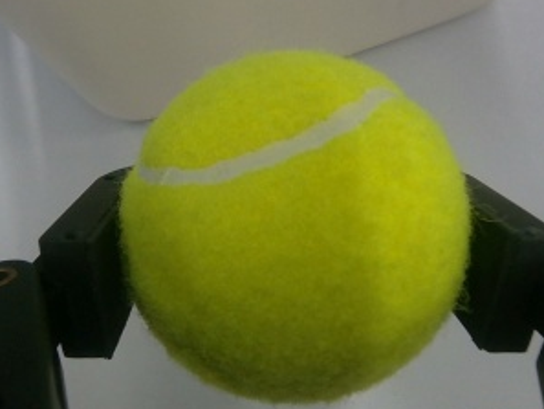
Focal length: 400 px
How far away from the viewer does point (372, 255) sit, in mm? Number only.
62

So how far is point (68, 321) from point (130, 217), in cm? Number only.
2.3

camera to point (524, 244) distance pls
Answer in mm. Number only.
73

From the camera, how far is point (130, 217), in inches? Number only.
2.8

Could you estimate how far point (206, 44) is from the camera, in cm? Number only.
16.5

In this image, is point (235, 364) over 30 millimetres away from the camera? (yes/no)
yes

